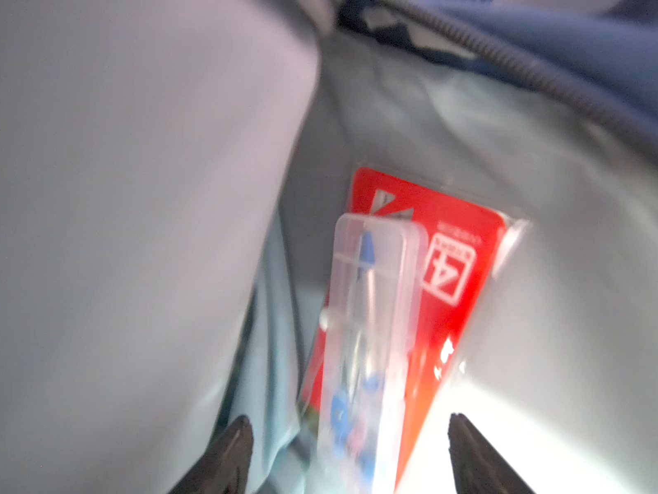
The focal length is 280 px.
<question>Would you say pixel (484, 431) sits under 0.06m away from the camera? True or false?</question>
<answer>false</answer>
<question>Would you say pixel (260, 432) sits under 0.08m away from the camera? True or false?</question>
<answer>false</answer>
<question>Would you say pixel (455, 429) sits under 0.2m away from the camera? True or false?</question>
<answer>true</answer>
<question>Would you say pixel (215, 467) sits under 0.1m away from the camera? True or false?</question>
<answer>true</answer>
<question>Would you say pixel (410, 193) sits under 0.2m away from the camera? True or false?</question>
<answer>true</answer>
